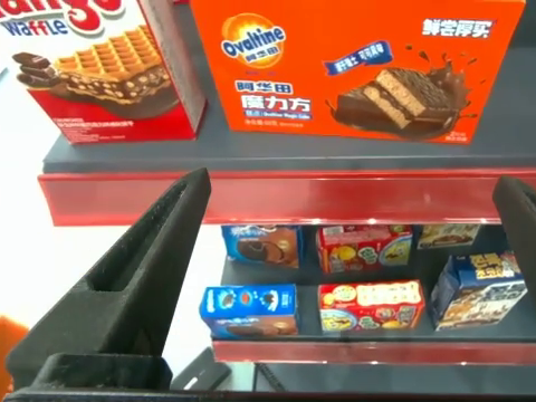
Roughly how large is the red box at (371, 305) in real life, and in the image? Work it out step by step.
Actual span ≈ 14.6 cm
Edges: (320, 308), (424, 303)
Span in pixels = √((424 - 320)² + (308 - 303)²) = 104 px
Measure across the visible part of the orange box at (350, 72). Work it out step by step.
Actual span ≈ 16.8 cm
Edges: (212, 72), (496, 72)
Span in pixels = 496 - 212 = 284 px
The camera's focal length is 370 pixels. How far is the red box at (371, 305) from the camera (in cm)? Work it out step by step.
Distance from the camera = focal length × actual span / span in pixels = 370 × 14.6 / 104 = 51.9 cm
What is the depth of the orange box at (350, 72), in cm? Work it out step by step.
Distance from the camera = focal length × actual span / span in pixels = 370 × 16.8 / 284 = 21.9 cm
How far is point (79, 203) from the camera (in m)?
0.260
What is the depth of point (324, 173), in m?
0.246
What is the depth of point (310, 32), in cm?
20.0
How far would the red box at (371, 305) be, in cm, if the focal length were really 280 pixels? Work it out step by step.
Distance from the camera = focal length × actual span / span in pixels = 280 × 14.6 / 104 = 39.3 cm
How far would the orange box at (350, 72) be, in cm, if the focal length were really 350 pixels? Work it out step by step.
Distance from the camera = focal length × actual span / span in pixels = 350 × 16.8 / 284 = 20.7 cm
